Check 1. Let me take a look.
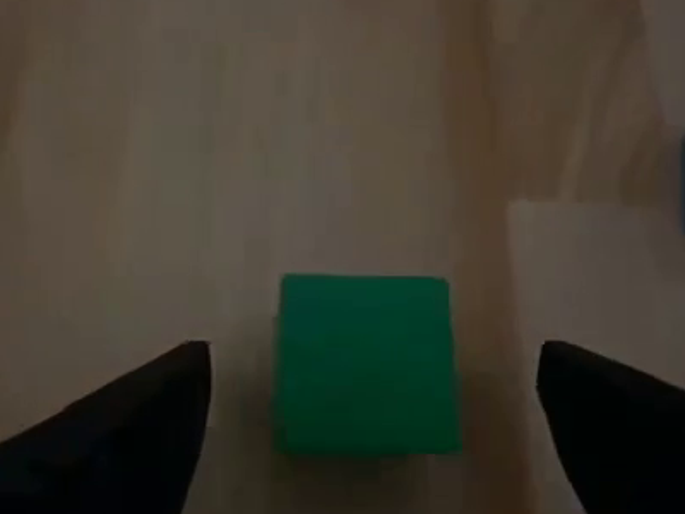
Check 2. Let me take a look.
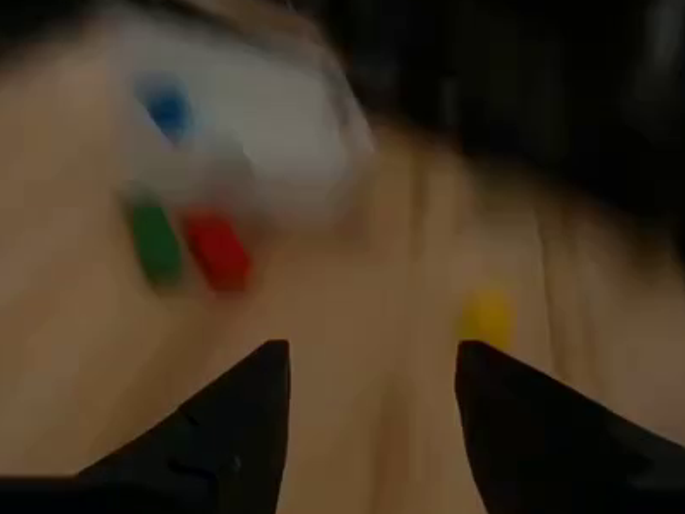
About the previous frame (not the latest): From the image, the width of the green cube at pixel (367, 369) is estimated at 3.0 centimeters.
